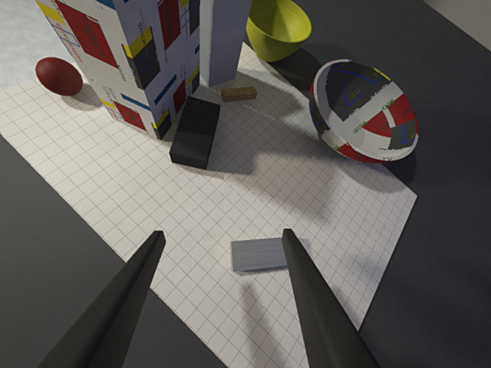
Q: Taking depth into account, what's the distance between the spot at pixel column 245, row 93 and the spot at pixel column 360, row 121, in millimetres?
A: 213
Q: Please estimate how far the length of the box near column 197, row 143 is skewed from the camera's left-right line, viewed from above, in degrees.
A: 81
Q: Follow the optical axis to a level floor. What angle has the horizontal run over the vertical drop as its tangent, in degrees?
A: 23
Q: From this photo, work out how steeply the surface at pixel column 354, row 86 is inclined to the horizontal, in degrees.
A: 50
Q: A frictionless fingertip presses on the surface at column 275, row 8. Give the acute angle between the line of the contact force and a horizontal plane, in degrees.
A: 20
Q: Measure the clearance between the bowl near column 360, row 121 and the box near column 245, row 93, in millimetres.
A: 77
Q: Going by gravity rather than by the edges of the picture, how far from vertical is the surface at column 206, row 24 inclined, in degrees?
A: 0
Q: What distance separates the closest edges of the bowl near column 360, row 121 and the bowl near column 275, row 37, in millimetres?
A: 50
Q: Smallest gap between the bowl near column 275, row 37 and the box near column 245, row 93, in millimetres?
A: 59
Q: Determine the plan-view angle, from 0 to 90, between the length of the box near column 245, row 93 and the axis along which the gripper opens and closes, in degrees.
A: 18
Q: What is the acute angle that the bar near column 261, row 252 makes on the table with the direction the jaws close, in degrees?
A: 4
